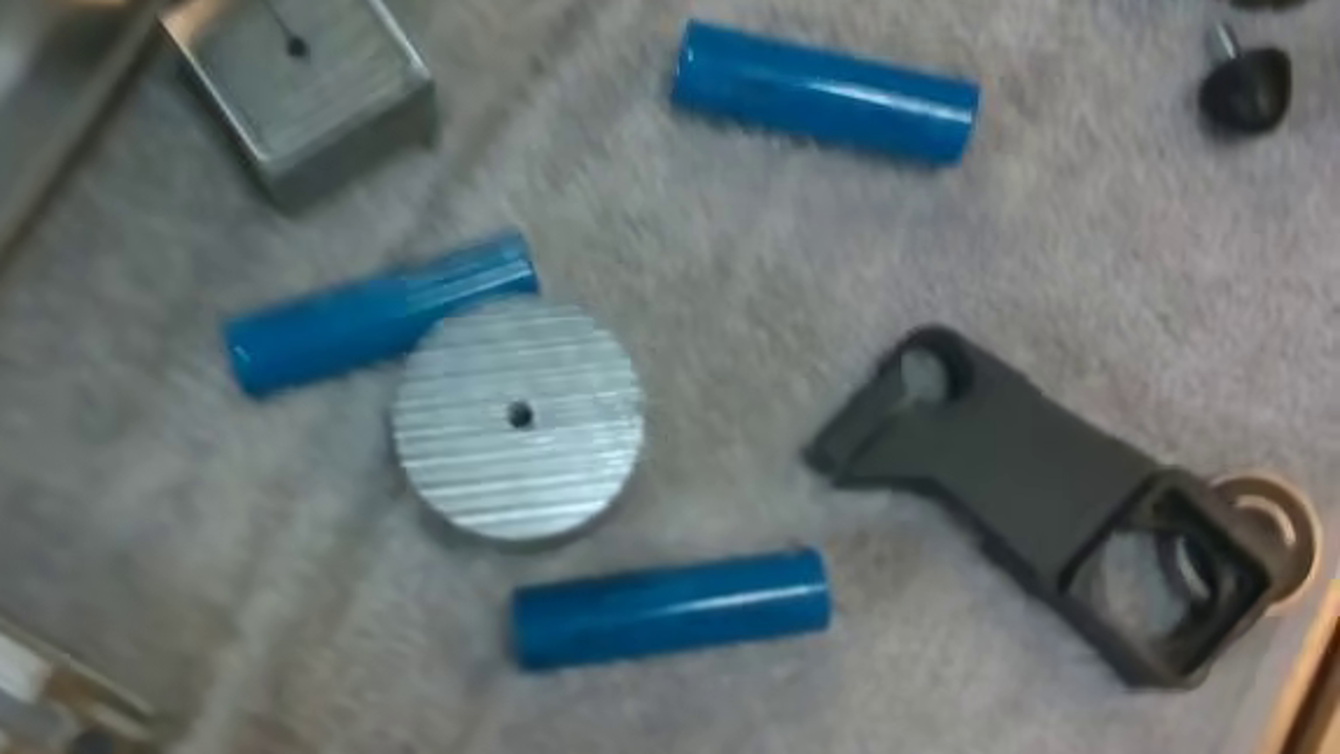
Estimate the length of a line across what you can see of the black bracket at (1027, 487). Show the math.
Physical span ≈ 9.0 cm
Edges: (870, 381), (1241, 633)
Span in pixels = √((1241 - 870)² + (633 - 381)²) = 448 px
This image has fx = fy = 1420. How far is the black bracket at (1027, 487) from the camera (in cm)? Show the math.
Depth = focal length · physical span / span in pixels = 1420 · 9.0 / 448 = 28.5 cm
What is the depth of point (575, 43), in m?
0.32
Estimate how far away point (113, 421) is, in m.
0.30
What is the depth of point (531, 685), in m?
0.30
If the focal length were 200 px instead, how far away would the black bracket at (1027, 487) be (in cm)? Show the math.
Depth = focal length · physical span / span in pixels = 200 · 9.0 / 448 = 4.0 cm
